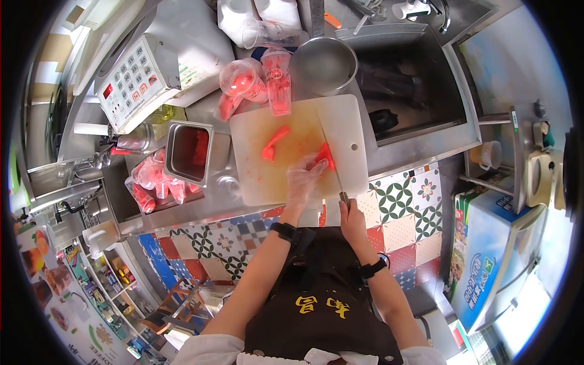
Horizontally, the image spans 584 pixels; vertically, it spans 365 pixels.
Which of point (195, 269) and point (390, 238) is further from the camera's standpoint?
point (195, 269)

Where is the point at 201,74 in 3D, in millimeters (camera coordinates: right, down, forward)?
(-246, -265, 395)

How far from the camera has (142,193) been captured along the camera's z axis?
0.67m

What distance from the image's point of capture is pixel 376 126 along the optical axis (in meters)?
0.64

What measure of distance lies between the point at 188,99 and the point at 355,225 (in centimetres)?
62.4

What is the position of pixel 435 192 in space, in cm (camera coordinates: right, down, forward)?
(123.2, 15.1, 128.0)

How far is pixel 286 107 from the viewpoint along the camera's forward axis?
46.8 centimetres

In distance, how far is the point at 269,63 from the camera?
0.43 meters

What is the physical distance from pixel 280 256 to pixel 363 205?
1.13 metres

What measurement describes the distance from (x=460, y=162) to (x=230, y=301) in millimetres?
1857

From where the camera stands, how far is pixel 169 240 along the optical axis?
1916mm

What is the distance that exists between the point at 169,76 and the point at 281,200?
454mm

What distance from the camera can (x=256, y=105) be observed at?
0.56 m

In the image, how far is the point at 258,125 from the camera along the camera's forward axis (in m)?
0.53

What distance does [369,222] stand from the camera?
55.24 inches

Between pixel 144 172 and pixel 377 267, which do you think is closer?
pixel 377 267

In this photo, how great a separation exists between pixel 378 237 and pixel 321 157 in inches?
50.04

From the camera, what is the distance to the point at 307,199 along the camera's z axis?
1.449 ft

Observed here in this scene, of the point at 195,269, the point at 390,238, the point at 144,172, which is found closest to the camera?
the point at 144,172

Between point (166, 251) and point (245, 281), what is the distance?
8.284ft

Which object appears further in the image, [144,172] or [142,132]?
[142,132]

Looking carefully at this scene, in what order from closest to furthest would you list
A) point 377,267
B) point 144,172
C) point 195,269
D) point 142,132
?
point 377,267, point 144,172, point 142,132, point 195,269

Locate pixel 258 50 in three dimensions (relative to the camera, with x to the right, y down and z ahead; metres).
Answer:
(-0.113, -0.396, 0.488)
